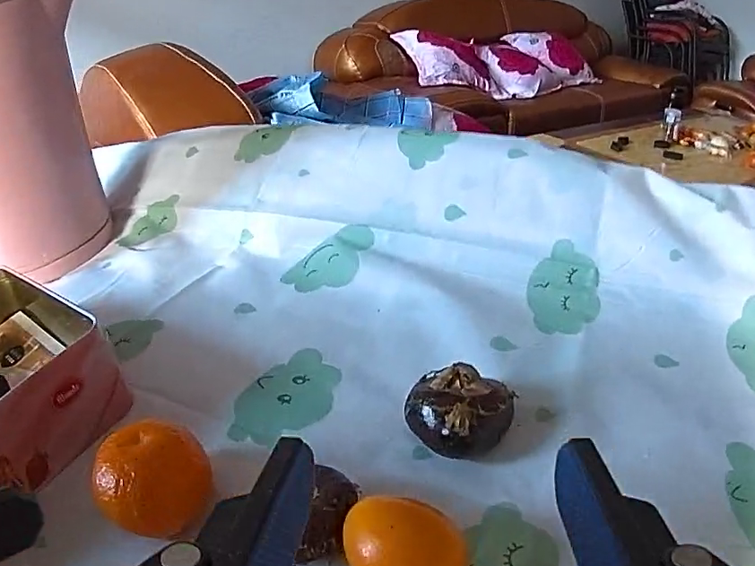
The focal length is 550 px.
Prompt: How far away does the dark round fruit near [457, 412] sit from the point where this was shot?
Response: I'd estimate 20.8 cm.

Prompt: What's the straight distance from the pink kettle near [23, 197] over to the dark round fruit near [457, 412]?
Response: The distance is about 34.8 cm.

Prompt: Would a ruler show the dark round fruit near [457, 412] as wider than 2 cm? Write 1 for yes and 0 for no.
Response: 1

